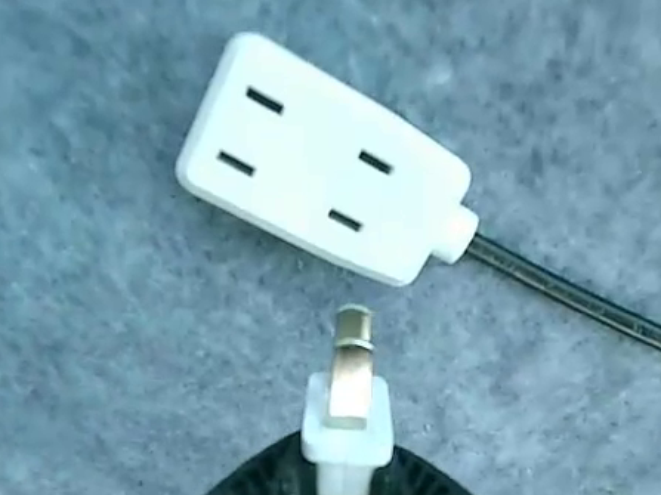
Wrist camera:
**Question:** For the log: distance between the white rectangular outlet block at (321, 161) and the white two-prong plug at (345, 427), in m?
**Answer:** I get 0.047m.

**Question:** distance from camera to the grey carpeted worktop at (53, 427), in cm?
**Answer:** About 15.8cm.

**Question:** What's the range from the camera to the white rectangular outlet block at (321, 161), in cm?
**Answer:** It's 11.8cm away.

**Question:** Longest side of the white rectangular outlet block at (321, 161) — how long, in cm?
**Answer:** Roughly 5.6cm.

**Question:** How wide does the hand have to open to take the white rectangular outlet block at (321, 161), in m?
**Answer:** I'd put it at 0.029m.

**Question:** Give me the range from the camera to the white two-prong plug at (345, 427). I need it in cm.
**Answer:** Maybe 11.4cm.

